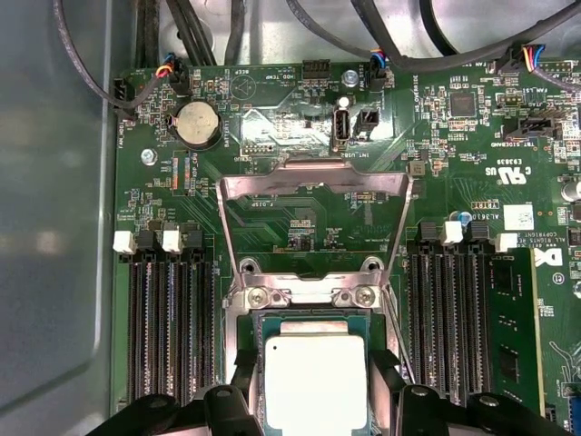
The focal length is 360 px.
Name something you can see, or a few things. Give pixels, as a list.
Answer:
- cpu cover [313,182]

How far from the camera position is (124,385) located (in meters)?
0.16

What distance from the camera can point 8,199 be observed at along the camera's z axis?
0.11 m

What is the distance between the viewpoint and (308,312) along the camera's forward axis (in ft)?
0.51

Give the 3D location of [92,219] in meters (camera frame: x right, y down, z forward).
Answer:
(-0.086, -0.002, 0.154)

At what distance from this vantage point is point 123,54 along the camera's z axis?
0.579 feet

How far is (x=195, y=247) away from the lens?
146 millimetres

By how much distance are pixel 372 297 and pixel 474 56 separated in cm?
11.7

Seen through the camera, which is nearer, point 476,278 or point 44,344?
point 44,344

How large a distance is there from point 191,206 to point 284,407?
96 millimetres

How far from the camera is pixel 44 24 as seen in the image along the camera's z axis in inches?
4.97

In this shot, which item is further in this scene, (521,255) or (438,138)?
(438,138)

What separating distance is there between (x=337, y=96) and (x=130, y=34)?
11.3 cm

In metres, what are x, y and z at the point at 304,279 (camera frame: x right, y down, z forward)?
(0.006, 0.025, 0.157)

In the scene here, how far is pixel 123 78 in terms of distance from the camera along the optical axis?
16.2 centimetres

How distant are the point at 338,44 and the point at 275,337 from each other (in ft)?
0.44

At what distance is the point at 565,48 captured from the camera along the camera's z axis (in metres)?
0.18

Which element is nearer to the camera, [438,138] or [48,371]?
[48,371]
